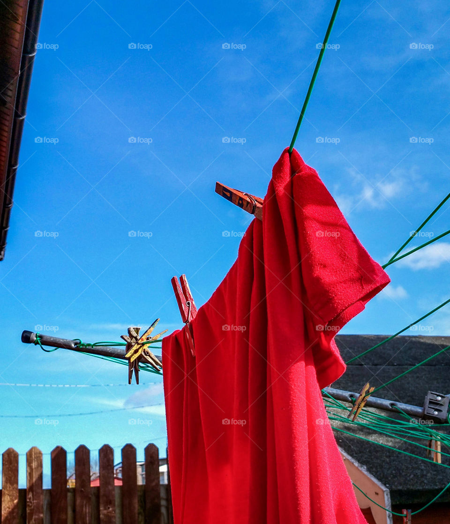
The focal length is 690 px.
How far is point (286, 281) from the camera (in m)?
0.526
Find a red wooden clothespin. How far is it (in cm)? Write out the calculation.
Location: (185, 307)
Edges: (180, 276), (194, 355)
Apparent size = sqrt((194 - 180)**2 + (355 - 276)**2) = 80 px
Actual size ~ 8.1 cm
Depth = focal length * actual size / apparent size = 690 * 8.1 / 80 = 69.9 cm
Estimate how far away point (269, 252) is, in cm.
53.6
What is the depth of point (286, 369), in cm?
49.3
